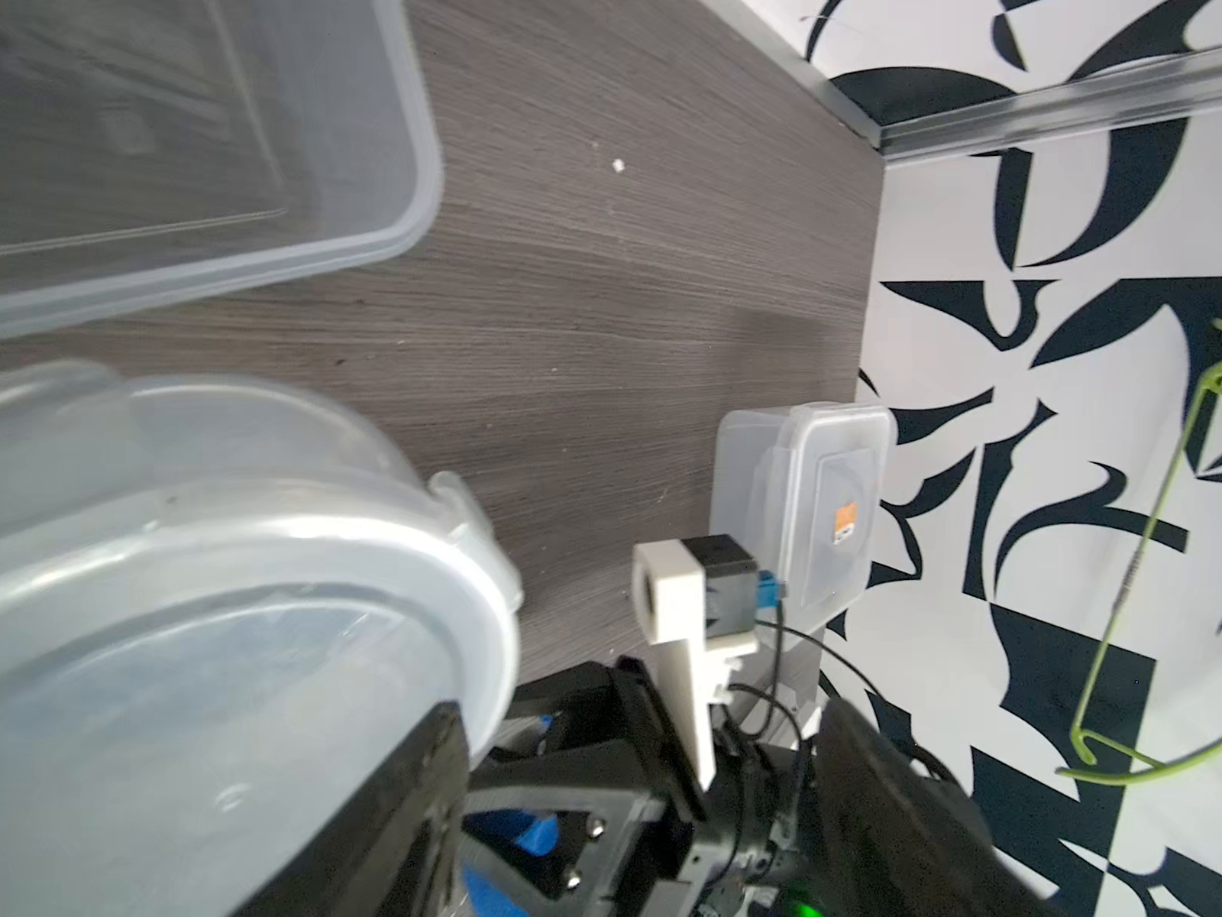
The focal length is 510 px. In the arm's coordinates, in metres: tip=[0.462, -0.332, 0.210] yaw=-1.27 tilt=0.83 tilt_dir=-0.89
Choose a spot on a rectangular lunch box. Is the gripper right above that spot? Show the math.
Rectangular lunch box: pixel (796, 507)
Going straight down, the gripper lands at: (328, 505)
Error right in the picture ≈ 0.276 m
Error up in the picture ≈ -0.047 m
Picture right, in the arm's axes = (cos(yaw), sin(yaw)) = (cos(-1.27), sin(-1.27)) = (0.296, -0.955)
Picture up, in the arm's axes = (-sin(yaw), cos(yaw)) = (0.955, 0.296)
Move = error right × picture right + error up × picture up = 0.276 × (0.296, -0.955) + (-0.047) × (0.955, 0.296) = (0.037, -0.277) m
Target = tip + move = (0.462, -0.332) + (0.037, -0.277) = (0.499, -0.609) m
Distance to move = √(0.037² + (-0.277)²) = 0.279 m
Lined up (within 0.02 m)? 0.279 ≥ 0.02, so no
